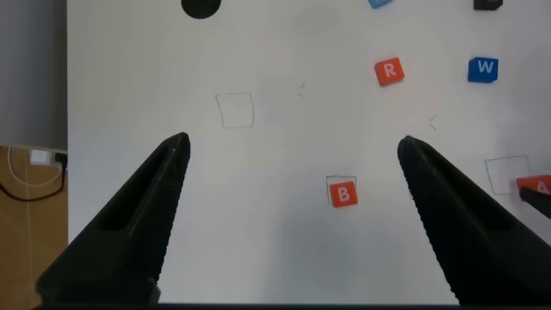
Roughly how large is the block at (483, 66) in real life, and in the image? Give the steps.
Real span: about 3.1 cm
Endpoints: (482, 82), (484, 58)
Span in pixels = sqrt((484 - 482)^2 + (82 - 58)^2) = 24 px
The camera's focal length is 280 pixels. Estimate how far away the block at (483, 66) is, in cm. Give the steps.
Distance from the camera = focal length * real span / span in pixels = 280 * 3.1 / 24 = 36.2 cm
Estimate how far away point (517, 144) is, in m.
0.371
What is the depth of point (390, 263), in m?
0.362
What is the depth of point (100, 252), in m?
0.070
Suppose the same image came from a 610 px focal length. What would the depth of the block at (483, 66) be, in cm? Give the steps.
Distance from the camera = focal length * real span / span in pixels = 610 * 3.1 / 24 = 78.8 cm
